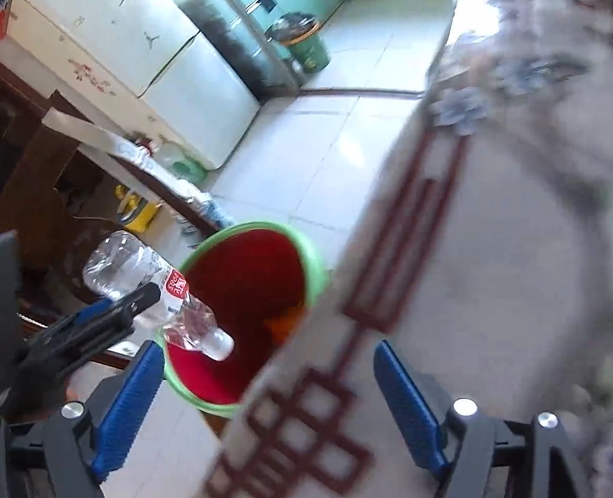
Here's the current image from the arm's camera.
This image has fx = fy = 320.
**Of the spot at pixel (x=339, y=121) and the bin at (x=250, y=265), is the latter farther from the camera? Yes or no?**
No

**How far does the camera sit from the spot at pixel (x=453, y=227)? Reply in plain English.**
Looks like 21.4 cm.

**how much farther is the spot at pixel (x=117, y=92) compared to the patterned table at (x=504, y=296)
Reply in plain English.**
Something like 99.2 cm.

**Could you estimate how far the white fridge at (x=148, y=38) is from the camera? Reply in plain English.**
Maybe 106.9 cm.

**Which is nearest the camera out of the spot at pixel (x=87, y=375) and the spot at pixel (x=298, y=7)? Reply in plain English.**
The spot at pixel (x=87, y=375) is nearer the lens.

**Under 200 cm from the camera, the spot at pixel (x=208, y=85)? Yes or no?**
Yes

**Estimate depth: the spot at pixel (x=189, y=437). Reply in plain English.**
Its depth is about 102.4 cm.

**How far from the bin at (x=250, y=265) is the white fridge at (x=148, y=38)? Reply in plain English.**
Best guess: 129.5 cm.

